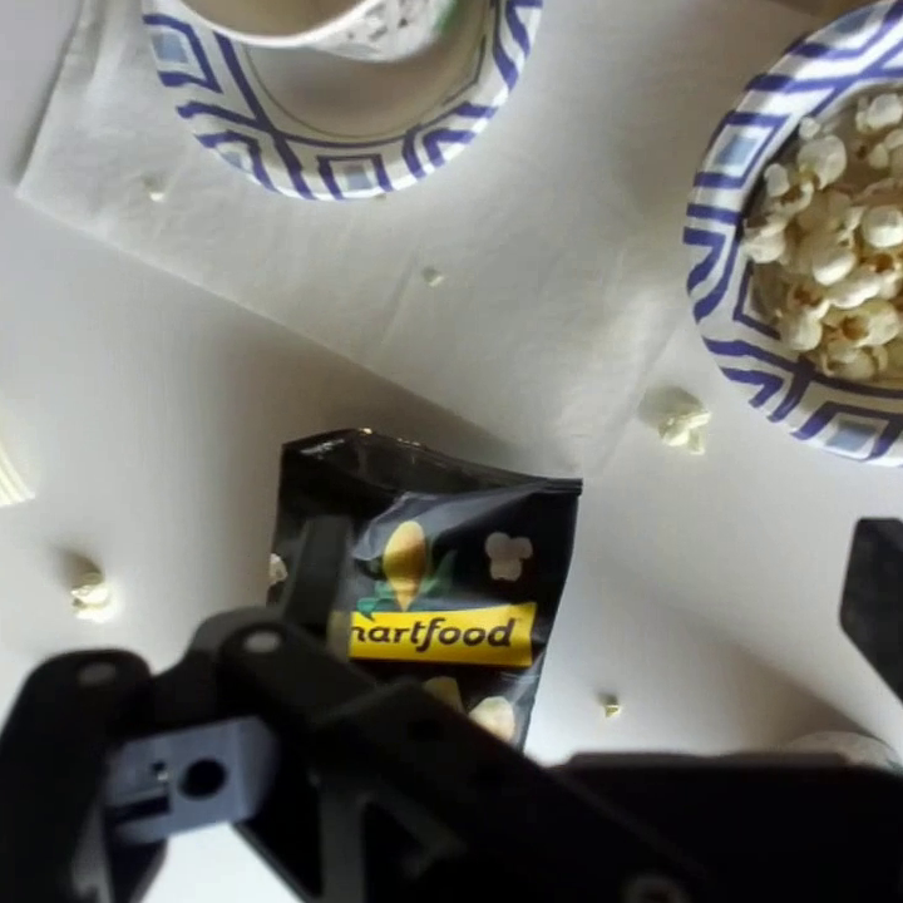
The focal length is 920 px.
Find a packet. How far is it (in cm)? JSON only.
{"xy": [424, 537], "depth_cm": 34.6}
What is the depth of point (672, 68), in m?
0.329
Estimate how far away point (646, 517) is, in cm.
36.6
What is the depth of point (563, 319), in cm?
35.3
